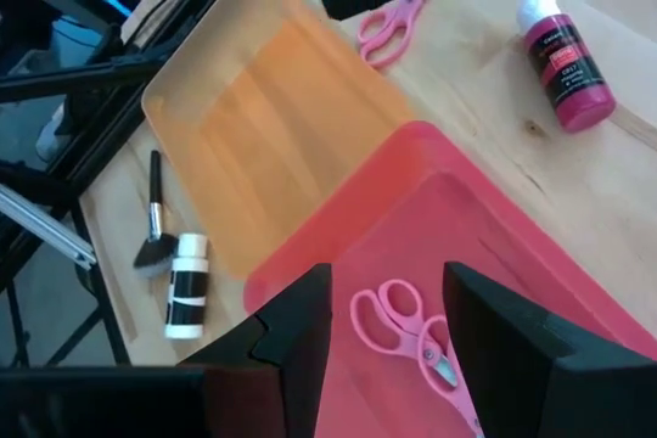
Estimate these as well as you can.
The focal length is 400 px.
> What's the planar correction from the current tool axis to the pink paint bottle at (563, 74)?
Right 12.2 centimetres, up 5.2 centimetres.
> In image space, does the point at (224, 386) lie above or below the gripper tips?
Below.
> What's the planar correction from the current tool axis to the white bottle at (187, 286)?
Left 17.2 centimetres, down 13.7 centimetres.
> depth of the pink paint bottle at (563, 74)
Approx. 25.6 centimetres.
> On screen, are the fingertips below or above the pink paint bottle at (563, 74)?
Below.
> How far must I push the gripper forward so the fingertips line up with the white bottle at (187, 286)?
Approx. 23.0 centimetres.
